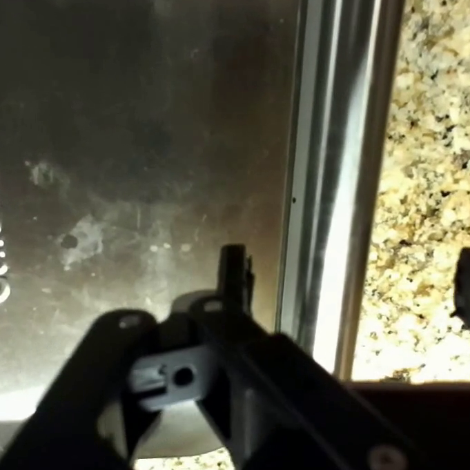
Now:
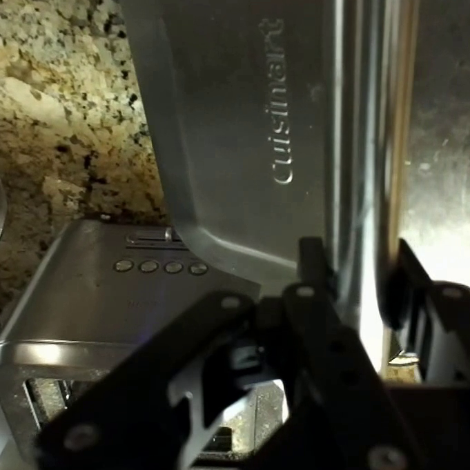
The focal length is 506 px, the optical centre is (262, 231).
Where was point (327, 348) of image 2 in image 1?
on the gripper
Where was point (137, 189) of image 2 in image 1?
out of view
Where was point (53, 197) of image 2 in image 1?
out of view
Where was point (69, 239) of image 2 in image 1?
out of view
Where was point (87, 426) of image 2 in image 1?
on the gripper
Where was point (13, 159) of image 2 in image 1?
out of view
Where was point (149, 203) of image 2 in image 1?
out of view
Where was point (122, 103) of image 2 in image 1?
out of view
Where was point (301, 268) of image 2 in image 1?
moved
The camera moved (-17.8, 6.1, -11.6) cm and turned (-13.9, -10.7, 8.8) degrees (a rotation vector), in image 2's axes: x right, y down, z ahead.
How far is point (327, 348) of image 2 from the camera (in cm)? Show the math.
Match in image 1: it moves with the camera, so can't triangulate
Depth ≈ 9.7 cm
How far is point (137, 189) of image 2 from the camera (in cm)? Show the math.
Match in image 1: out of view, so can't triangulate
Depth ≈ 53.3 cm
